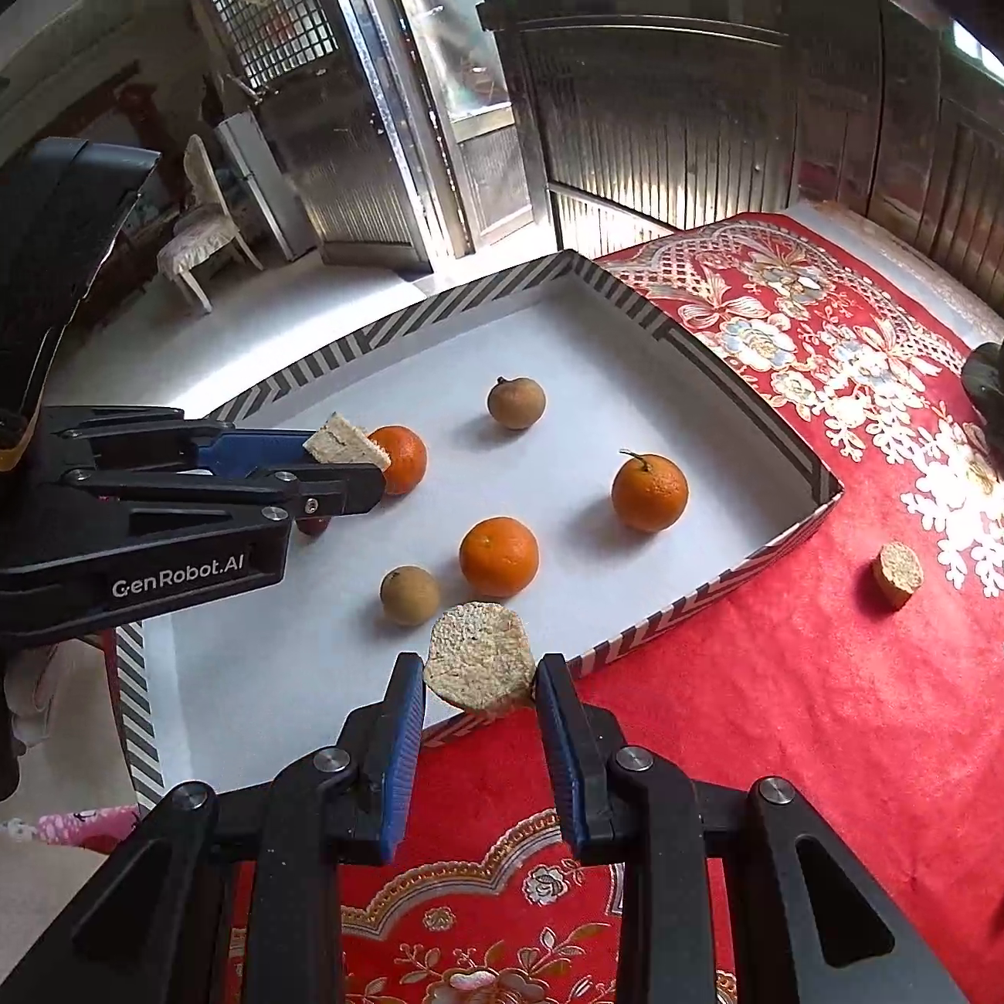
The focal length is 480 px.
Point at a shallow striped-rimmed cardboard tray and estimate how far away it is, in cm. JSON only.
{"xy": [554, 319], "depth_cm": 27.7}
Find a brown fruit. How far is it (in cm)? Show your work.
Pixel: (516, 402)
Edge pixels: (487, 403), (545, 404)
Apparent size = √((545 - 487)² + (404 - 403)²) = 58 px
Actual size ≈ 2.8 cm
Distance = focal length × actual size / apparent size = 480 × 2.8 / 58 = 23.2 cm
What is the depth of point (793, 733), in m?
0.146
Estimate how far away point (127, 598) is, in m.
0.080
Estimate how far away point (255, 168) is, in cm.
166.4
